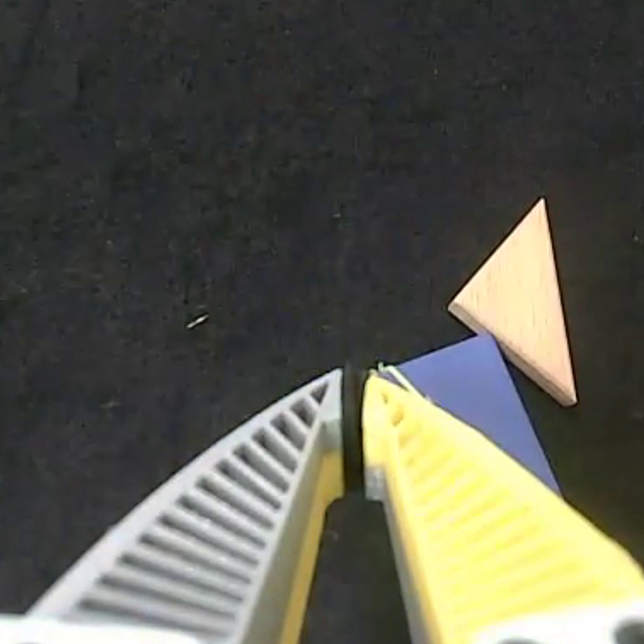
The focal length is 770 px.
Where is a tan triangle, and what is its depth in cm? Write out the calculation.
Position in the image: (510, 300)
Endpoints: (457, 318), (559, 301)
Size in the image = √((559 - 457)² + (318 - 301)²) = 103 px
True size ≈ 2.4 cm
Distance from the camera = focal length · true size / size in the image = 770 · 2.4 / 103 = 17.9 cm
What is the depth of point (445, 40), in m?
0.205
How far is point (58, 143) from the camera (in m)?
0.181
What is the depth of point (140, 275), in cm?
17.3
